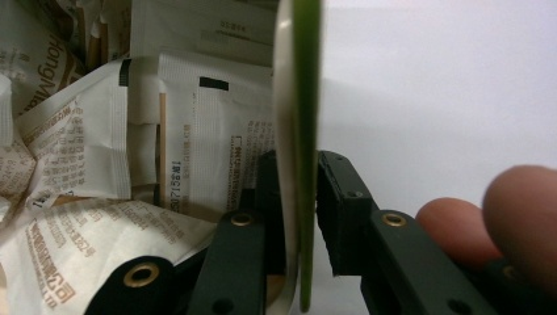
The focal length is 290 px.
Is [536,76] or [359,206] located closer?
[359,206]

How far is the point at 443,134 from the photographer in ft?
0.524

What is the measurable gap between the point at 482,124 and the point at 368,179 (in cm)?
7.6

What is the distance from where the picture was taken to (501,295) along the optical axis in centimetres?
5.3

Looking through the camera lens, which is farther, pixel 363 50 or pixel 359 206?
pixel 363 50

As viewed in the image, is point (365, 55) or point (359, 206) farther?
point (365, 55)

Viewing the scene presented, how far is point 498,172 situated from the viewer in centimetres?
14.4

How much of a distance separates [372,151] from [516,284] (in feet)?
0.360

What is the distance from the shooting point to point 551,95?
0.167 metres

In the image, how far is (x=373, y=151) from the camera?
0.519 feet

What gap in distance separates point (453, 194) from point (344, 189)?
0.093 meters

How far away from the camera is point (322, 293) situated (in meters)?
0.122

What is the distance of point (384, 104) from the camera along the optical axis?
0.176 metres

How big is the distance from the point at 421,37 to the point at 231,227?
20.8 cm

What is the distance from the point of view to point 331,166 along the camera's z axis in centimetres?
9.3

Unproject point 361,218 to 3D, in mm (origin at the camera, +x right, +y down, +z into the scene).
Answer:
(22, 16, 74)

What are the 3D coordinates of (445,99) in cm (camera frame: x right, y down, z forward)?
(10.3, -3.6, 17.3)
